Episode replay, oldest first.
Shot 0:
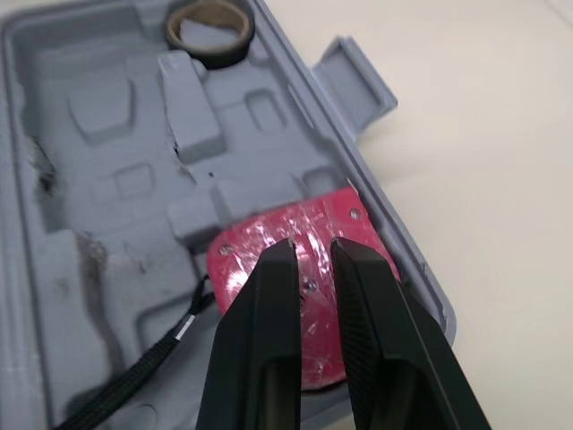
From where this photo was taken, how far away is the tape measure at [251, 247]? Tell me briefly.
Maybe 0.113 m.
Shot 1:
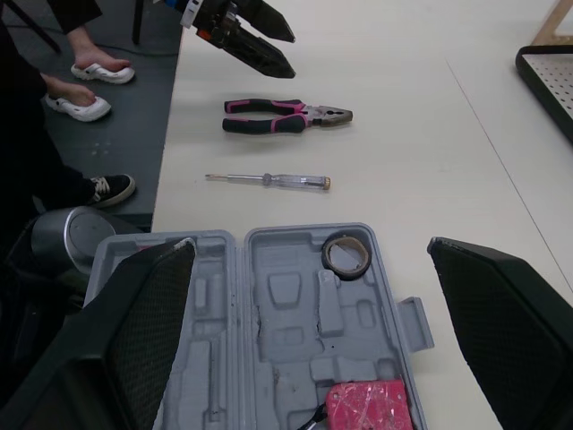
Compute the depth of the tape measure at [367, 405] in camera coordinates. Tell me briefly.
0.243 m from the camera.
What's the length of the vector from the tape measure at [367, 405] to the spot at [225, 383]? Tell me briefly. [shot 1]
Roughly 0.102 m in a straight line.
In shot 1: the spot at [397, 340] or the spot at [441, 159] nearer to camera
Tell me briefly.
Going with the spot at [397, 340].
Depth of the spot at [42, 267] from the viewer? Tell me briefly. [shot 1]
Approximately 0.373 m.
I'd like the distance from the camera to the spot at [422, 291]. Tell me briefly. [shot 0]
0.114 m or so.
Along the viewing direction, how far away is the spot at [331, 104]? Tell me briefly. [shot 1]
0.451 m from the camera.
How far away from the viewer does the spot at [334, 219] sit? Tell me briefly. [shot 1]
About 0.355 m.
